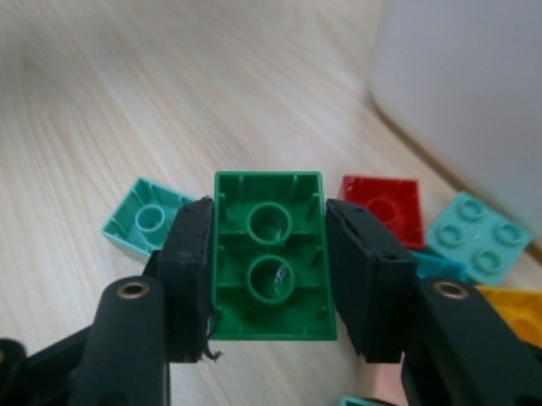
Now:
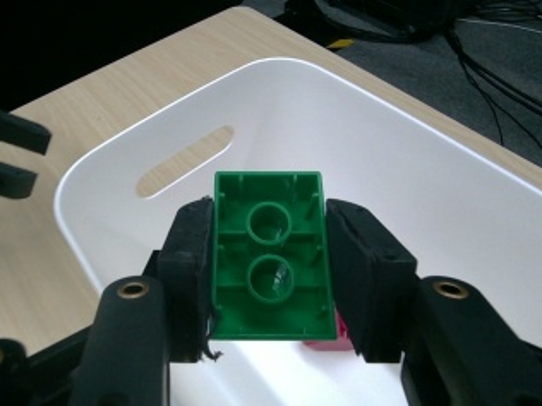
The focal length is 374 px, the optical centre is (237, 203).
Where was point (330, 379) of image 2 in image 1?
out of view
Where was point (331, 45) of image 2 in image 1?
out of view
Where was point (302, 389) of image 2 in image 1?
out of view
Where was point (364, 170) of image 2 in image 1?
out of view
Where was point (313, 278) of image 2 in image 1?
on the gripper
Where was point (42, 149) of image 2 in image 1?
out of view
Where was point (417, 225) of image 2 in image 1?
out of view
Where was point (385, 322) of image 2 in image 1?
on the gripper
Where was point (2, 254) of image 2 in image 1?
[151, 46]
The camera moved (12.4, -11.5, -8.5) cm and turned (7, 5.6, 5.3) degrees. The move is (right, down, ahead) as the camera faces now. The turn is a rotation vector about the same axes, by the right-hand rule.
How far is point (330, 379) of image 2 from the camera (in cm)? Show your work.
Match in image 1: out of view, so can't triangulate
Depth ≈ 26.2 cm
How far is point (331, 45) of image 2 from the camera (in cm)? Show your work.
Match in image 1: out of view, so can't triangulate
Depth ≈ 156.4 cm
